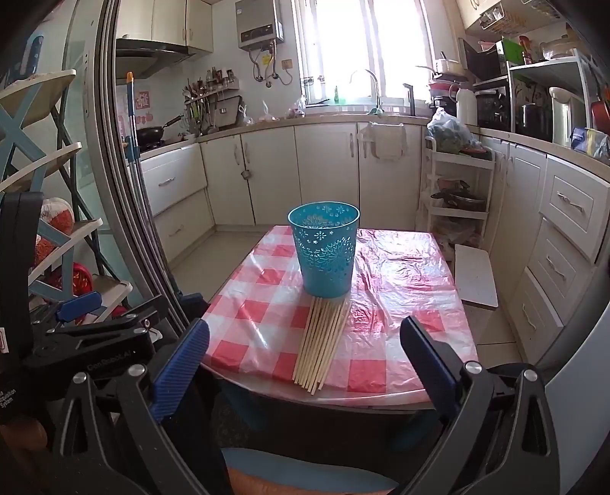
(1) Which half of a mirrored copy of this photo contains the part of the white board at pixel (477, 274), right or left?
Solution: left
(2) Which half of the frame is the worse place to drop a tool that must not touch the white trolley, right or left?
Solution: right
(3) To centre the white trolley, which direction would be counterproductive to pan, right or left?
Solution: left
